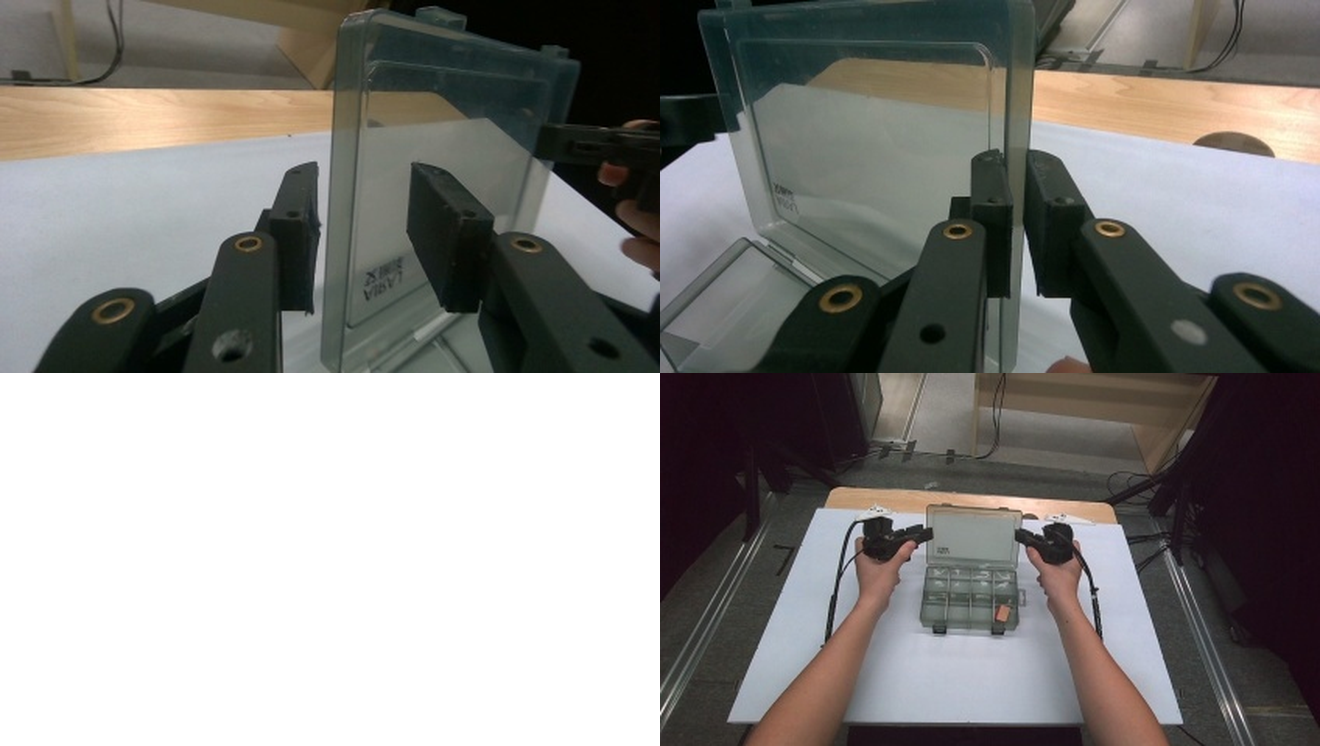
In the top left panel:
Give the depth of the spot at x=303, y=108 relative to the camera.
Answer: Its depth is about 0.392 m.
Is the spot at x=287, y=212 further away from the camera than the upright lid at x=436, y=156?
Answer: Nope
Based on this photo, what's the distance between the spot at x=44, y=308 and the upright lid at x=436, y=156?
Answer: ~0.186 m
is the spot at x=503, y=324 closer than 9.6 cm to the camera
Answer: Yep
